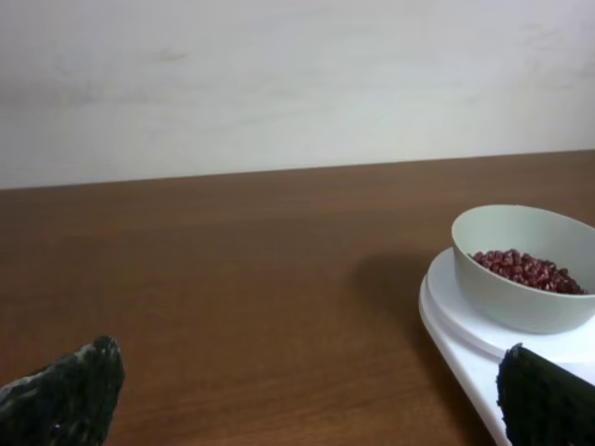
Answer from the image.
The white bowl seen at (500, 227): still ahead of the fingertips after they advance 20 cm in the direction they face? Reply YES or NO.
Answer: YES.
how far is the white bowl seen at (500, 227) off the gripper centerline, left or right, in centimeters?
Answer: 15.8 cm right.
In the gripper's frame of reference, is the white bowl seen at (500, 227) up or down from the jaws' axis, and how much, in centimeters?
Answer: 8.4 cm down.
